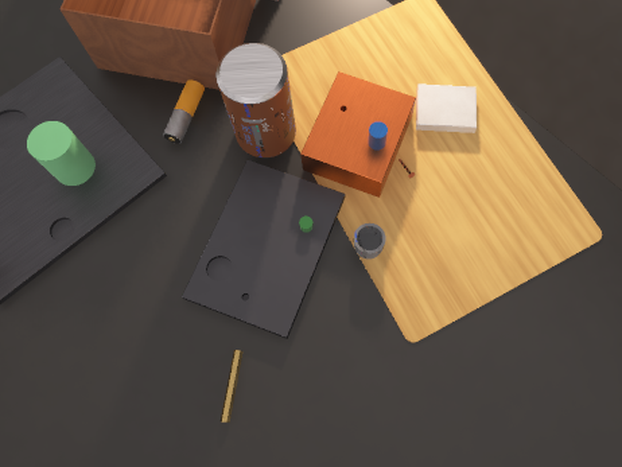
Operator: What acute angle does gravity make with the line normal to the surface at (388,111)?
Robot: 0°
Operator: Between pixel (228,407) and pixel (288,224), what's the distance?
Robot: 0.19 m
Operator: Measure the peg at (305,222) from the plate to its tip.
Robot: 0.01 m
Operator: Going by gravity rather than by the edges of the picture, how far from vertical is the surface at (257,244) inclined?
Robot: 90°
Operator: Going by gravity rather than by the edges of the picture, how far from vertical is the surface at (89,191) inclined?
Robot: 90°
